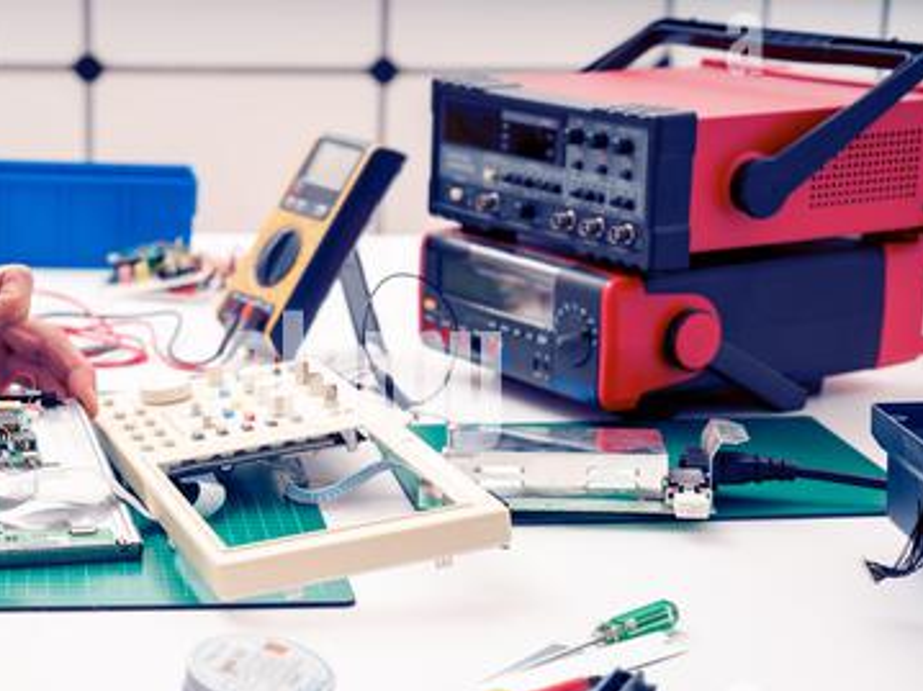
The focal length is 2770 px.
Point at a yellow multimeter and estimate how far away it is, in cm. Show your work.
Location: (309, 235)
Endpoints: (250, 324), (371, 145)
Span in pixels = √((371 - 250)² + (324 - 145)²) = 216 px
Actual span ≈ 17.3 cm
Depth = focal length · actual span / span in pixels = 2770 · 17.3 / 216 = 221.9 cm
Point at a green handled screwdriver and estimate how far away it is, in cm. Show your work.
Location: (608, 635)
Endpoints: (489, 676), (677, 610)
Span in pixels = √((677 - 489)² + (676 - 610)²) = 199 px
Actual span ≈ 12.3 cm
Depth = focal length · actual span / span in pixels = 2770 · 12.3 / 199 = 171.2 cm
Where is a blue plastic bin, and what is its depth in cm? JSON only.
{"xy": [16, 209], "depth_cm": 251.6}
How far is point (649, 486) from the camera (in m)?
1.897
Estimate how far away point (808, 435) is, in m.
2.079
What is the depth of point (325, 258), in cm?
219.6
